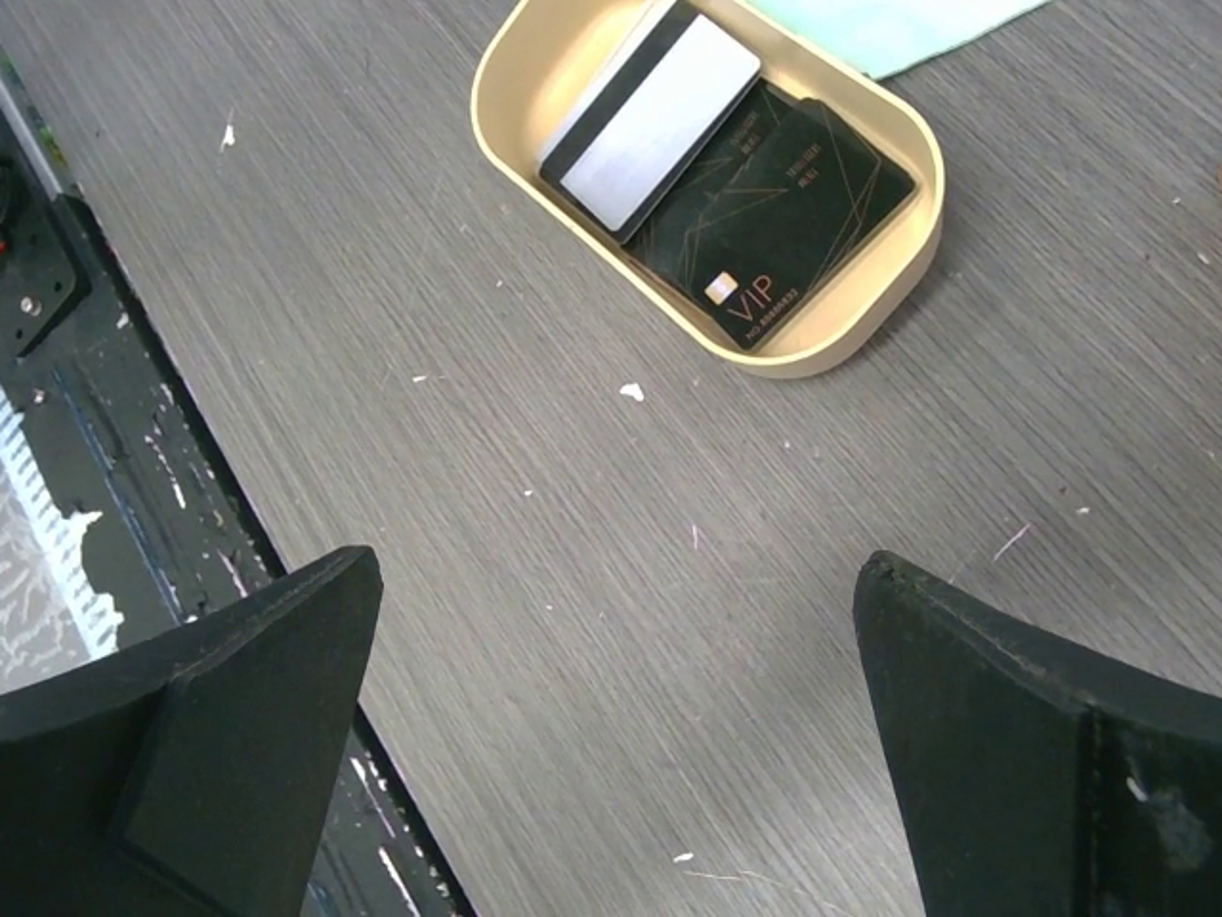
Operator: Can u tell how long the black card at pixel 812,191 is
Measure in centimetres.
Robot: It's about 8cm long.
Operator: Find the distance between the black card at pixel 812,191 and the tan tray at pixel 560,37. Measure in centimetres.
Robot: 13cm or so.
